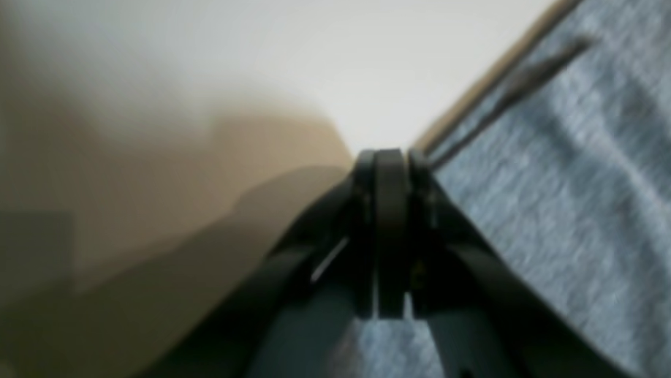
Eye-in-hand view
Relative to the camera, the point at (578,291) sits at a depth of 132 millimetres.
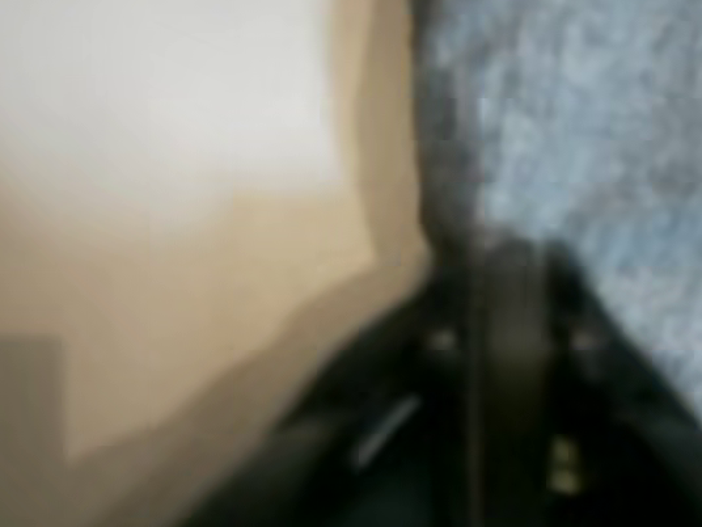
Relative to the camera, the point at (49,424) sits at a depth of 118 millimetres.
